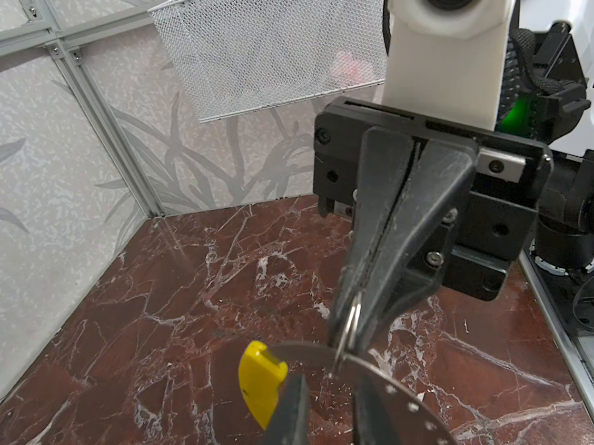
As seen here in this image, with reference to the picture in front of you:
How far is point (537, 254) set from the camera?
0.415 meters

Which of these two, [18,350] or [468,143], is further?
[18,350]

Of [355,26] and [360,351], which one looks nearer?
[360,351]

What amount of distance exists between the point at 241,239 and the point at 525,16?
21.09 inches

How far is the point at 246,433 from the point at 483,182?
1.184ft

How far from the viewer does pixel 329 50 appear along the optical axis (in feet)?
1.859

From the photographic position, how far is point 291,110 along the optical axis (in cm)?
71.2

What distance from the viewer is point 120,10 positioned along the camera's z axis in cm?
65.1

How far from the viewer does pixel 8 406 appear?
1.752 feet

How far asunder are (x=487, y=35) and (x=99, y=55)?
78.7 centimetres

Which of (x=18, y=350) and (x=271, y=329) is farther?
(x=18, y=350)

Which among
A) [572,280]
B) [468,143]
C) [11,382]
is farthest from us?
[11,382]

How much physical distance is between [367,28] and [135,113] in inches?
20.22

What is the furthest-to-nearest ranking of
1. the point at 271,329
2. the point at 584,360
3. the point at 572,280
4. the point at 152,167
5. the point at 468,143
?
the point at 152,167 → the point at 271,329 → the point at 572,280 → the point at 584,360 → the point at 468,143

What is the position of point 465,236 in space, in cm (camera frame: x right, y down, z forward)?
(7.8, 0.6, 15.8)

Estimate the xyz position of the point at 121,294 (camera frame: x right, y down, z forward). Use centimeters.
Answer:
(-29.6, 11.1, 65.1)

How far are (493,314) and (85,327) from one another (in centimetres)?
60.3

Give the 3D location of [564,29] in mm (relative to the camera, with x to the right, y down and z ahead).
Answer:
(190, -128, 224)

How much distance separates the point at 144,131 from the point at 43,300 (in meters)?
0.349

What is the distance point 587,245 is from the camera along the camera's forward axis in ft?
1.217

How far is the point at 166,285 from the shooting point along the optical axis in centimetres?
63.5

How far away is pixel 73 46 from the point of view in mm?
684

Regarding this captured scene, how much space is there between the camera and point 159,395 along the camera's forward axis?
0.469 m
